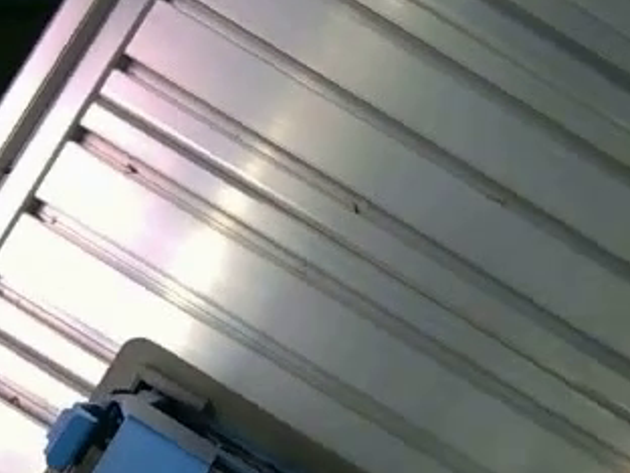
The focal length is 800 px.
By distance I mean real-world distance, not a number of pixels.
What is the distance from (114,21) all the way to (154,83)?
3.4 centimetres

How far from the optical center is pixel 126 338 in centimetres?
36.6

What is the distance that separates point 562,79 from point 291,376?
19.2cm

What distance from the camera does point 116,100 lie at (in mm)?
384

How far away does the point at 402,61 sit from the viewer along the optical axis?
398mm

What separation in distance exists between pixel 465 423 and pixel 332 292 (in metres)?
0.088

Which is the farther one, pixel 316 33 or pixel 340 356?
pixel 316 33

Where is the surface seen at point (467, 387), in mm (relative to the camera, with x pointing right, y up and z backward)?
(71, -71, -374)

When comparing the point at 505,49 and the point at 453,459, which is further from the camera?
the point at 505,49

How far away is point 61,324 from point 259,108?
5.43 inches

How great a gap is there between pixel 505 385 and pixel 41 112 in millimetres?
256

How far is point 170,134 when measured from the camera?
0.385 meters

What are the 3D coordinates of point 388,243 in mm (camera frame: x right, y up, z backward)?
(34, -4, -383)

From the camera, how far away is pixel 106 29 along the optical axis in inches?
15.27

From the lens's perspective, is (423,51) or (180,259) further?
(423,51)

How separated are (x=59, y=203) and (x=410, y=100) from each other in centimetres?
17.3

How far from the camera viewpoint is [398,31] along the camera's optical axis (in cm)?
40.1

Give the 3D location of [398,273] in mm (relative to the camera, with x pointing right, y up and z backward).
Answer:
(39, -18, -381)

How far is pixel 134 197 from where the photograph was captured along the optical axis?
1.239 feet

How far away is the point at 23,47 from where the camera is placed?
1.238 meters

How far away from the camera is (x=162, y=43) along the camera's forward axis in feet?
1.280
